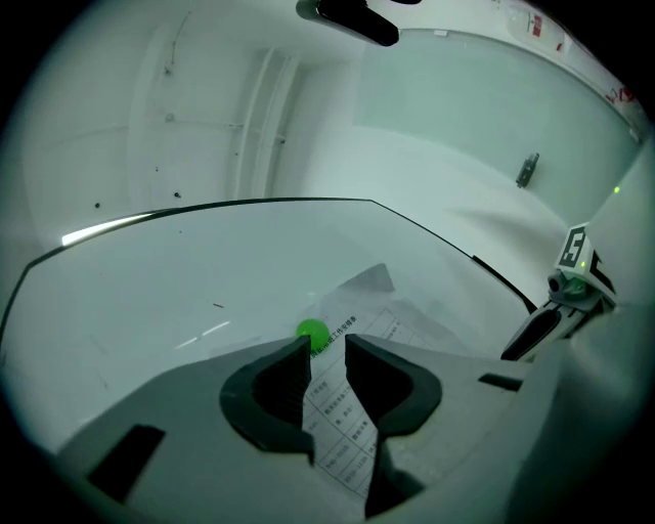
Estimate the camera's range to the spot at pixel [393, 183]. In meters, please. I'd say 1.10 m.
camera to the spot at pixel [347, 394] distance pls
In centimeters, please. 10 cm or so.
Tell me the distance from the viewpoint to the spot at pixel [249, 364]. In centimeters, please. 6 cm.
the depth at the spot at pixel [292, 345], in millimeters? I'd estimate 90 mm.
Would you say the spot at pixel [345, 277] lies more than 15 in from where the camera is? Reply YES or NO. NO
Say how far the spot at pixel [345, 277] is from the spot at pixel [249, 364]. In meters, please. ~0.17 m
